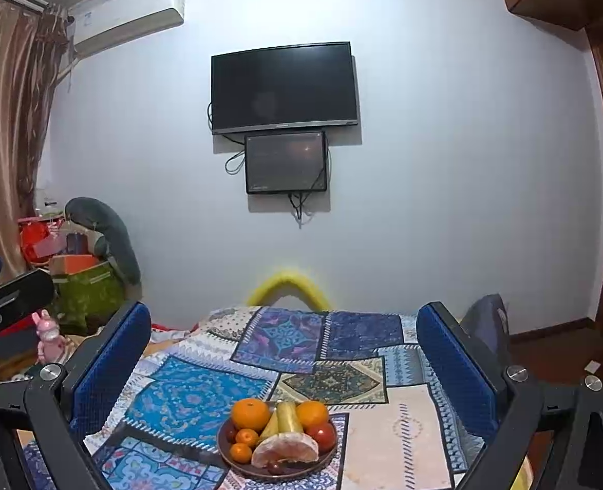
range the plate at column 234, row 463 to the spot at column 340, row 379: 33.5 centimetres.
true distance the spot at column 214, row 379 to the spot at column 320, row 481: 36.1 centimetres.
